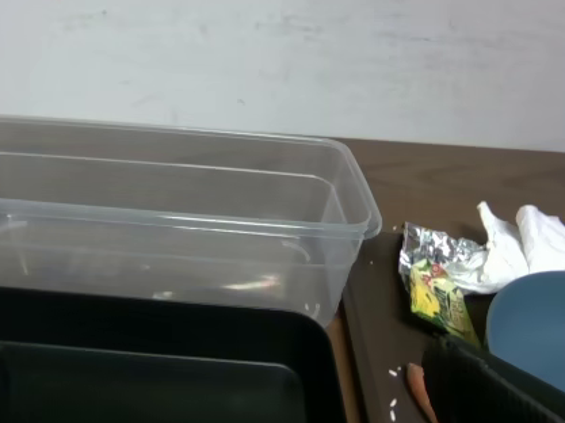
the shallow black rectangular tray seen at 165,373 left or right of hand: left
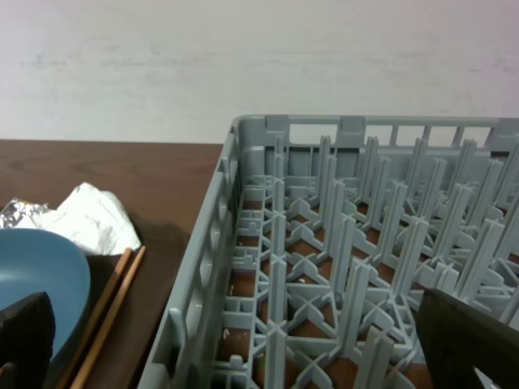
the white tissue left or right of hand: left
